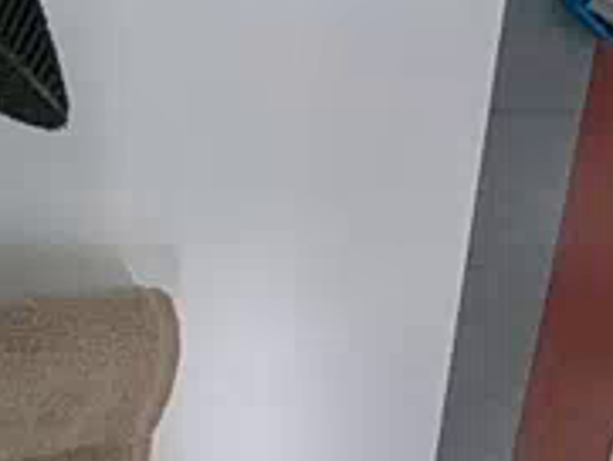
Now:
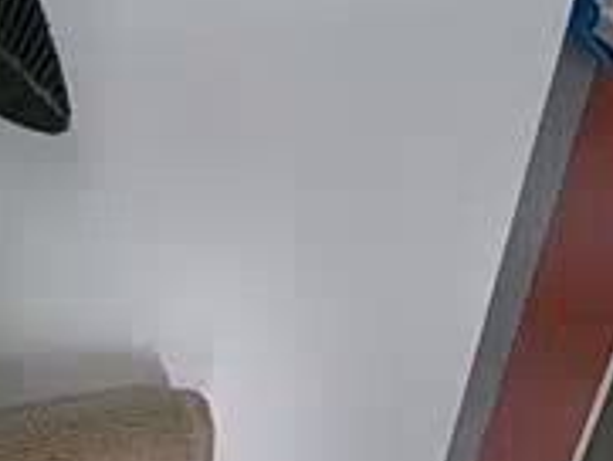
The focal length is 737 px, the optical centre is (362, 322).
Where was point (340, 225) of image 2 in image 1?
[298, 111]
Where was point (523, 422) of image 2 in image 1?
[558, 412]
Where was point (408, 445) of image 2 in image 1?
[404, 365]
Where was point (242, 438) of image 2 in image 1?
[220, 340]
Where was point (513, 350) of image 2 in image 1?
[540, 339]
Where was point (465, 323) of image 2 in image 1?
[450, 233]
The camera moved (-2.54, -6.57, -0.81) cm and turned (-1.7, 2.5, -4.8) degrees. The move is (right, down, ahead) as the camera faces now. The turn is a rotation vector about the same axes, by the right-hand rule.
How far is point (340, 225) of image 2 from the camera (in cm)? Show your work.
Same point in image 1: (298, 111)
Lens distortion: small
With the camera's turn undone = (298, 111) rotated by (1.7, -2.5, 4.8) degrees = (284, 80)
Disparity in y = 80 - 225 = -145 px
Pixels from centre = 80 - 322 = -242 px
Depth = (focal length * move down - pixels from centre * move ahead) / disparity = (737 * (-6.57) - (-242) * (-0.81)) / (-145) = (-4842.09 - 196.02) / (-145) = -5038.11 / (-145) = 34.7 cm
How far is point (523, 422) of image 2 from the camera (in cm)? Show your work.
Same point in image 1: (558, 412)
Lens distortion: small
With the camera's turn undone = (558, 412) rotated by (1.7, -2.5, 4.8) degrees = (516, 404)
Disparity in y = 404 - 422 = -18 px
Pixels from centre = 404 - 322 = 82 px
Depth = (focal length * move down - pixels from centre * move ahead) / disparity = (737 * (-6.57) - 82 * (-0.81)) / (-18) = (-4842.09 - (-66.42)) / (-18) = -4775.67 / (-18) = 265.3 cm
